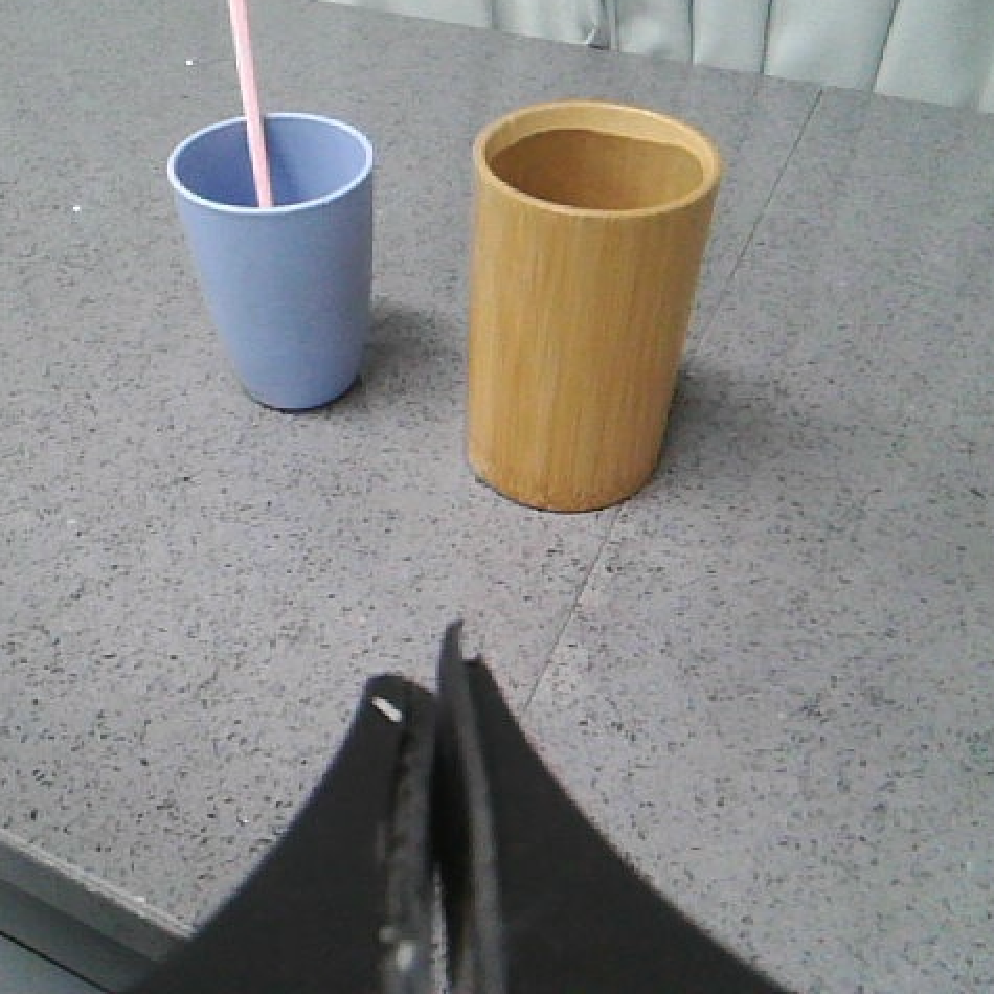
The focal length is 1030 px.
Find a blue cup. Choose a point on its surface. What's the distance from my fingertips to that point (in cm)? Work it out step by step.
Where the fingertips would meet: pixel (438, 750), depth: about 11.7 cm
Blue cup: pixel (285, 270), depth: about 38.4 cm
Ahead = object depth - fingertip depth = 38.4 - 11.7 = 26.7 cm
Right of the fingertips: about -5.0 cm
Down from the fingertips: about -10.5 cm
Straight-line distance = sqrt(ahead^2 + right^2 + down^2) = sqrt(26.7^2 + (-5.0)^2 + (-10.5)^2) = 29.1 cm
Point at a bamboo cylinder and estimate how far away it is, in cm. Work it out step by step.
Position in the image: (593, 189)
Edges: (522, 501), (610, 103)
Size in the image = sqrt((610 - 522)^2 + (501 - 103)^2) = 408 px
Physical size: about 14.9 cm
Distance from the camera = focal length * physical size / size in the image = 1030 * 14.9 / 408 = 37.6 cm
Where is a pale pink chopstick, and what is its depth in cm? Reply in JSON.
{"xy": [262, 189], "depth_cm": 42.2}
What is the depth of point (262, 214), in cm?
36.5
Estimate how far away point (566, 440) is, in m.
0.376
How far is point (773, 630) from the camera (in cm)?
36.0
